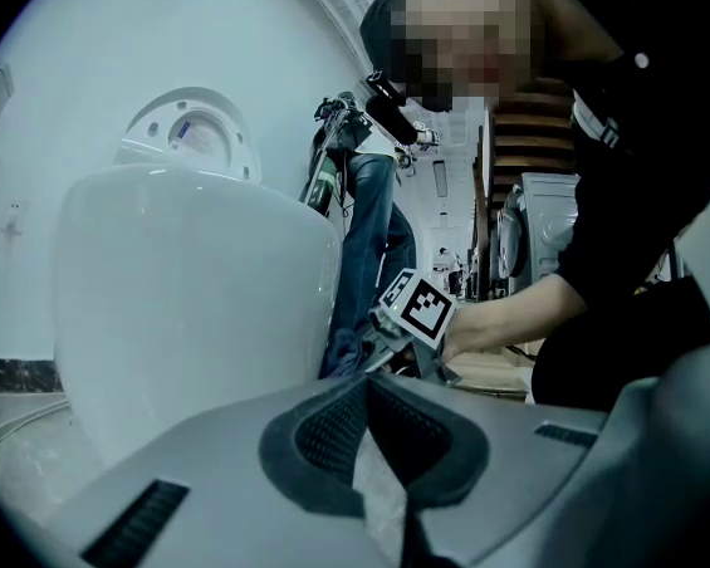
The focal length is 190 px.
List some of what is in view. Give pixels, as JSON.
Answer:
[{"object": "bowl", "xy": [186, 309]}]

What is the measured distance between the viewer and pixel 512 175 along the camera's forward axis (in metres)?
1.879

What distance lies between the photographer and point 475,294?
2766 mm

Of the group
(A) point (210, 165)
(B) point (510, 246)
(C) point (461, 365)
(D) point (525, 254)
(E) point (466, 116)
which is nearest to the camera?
(A) point (210, 165)

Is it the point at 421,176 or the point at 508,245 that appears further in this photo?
the point at 421,176

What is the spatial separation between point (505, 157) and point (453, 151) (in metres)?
0.924

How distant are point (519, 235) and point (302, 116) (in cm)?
149.6

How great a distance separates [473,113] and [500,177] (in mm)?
936

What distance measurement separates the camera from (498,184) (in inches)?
78.68

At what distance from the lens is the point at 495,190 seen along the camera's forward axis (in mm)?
2148

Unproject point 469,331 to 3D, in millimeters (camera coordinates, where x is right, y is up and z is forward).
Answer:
(159, -67, 236)

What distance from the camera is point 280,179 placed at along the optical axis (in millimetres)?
827

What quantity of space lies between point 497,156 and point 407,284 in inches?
114.45

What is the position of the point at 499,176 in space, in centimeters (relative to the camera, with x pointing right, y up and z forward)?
(197.1, 146.9, 196.9)

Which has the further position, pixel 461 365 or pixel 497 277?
pixel 497 277

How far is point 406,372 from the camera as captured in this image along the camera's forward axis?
8.27 inches

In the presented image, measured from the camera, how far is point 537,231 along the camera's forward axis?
30.93 inches

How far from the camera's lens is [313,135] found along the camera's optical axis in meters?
0.982
